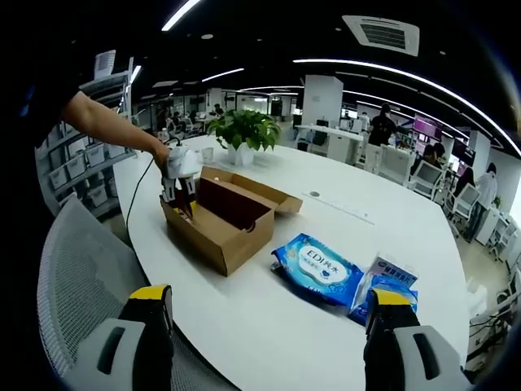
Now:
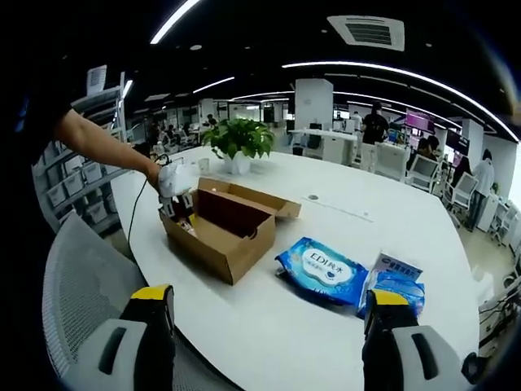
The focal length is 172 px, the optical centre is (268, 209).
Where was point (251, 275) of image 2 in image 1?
[246, 268]
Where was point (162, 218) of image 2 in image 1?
[162, 205]
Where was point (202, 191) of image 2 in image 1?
[204, 179]
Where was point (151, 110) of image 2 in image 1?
[159, 96]
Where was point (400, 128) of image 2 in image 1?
[407, 132]
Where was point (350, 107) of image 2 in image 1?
[359, 107]
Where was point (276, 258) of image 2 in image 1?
[272, 253]
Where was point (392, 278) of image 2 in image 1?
[387, 282]
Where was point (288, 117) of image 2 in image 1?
[296, 112]
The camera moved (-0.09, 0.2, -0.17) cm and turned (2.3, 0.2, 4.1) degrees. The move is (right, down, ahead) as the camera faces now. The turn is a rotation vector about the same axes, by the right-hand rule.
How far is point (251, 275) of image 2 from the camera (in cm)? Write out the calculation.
Match in image 1: (246, 268)
Lens distortion: small
Without the rotation = (246, 268) rotated by (-2.3, -0.2, -4.1) degrees = (250, 277)
Parallax in y = 277 − 275 = 2 px, too small to triangulate
Depth ≈ 34.4 cm
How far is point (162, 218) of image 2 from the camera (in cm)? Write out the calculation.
Match in image 1: (162, 205)
Lens distortion: too large to triangulate
Depth ≈ 41.8 cm
